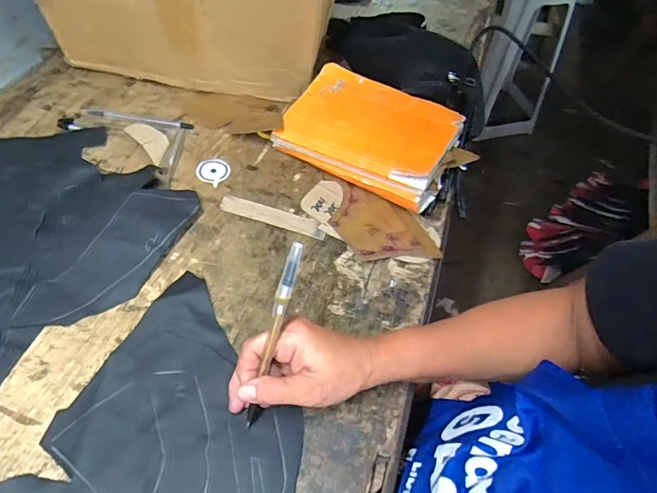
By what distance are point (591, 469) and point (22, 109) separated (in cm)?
70.5

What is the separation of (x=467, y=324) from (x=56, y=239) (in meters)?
0.410

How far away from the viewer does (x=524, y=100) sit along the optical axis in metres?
1.790

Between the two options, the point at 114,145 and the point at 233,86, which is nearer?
the point at 114,145

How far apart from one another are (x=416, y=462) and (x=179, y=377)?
0.217m

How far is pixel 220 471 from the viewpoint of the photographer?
327 millimetres

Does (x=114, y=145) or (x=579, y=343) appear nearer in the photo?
(x=579, y=343)

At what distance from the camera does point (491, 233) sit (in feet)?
4.877

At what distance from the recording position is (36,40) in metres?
0.625

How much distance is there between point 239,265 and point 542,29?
2082 millimetres

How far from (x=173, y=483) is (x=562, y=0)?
168.3 cm

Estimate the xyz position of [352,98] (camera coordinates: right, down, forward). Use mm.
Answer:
(30, -187, 545)

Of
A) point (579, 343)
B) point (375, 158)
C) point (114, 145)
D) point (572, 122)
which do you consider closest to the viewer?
point (579, 343)

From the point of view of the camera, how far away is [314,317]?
1.370 feet

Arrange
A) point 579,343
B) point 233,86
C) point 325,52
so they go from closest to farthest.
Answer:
1. point 579,343
2. point 233,86
3. point 325,52

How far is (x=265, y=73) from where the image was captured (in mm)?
576

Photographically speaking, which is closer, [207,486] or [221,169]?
[207,486]

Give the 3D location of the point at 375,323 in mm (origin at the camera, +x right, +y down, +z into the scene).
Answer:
(46, 75, 419)

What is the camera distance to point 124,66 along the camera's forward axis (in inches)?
23.41

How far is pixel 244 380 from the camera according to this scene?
32.4 centimetres

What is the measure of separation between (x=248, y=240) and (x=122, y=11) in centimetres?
32.7

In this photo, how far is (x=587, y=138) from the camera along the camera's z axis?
1760mm

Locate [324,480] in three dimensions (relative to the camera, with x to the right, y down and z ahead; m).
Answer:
(-0.003, 0.183, 0.333)
